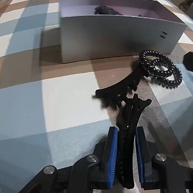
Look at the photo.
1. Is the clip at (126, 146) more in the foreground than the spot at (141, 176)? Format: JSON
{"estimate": false}
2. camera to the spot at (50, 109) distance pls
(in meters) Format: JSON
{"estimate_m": 0.138}
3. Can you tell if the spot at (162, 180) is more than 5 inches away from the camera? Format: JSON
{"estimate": false}
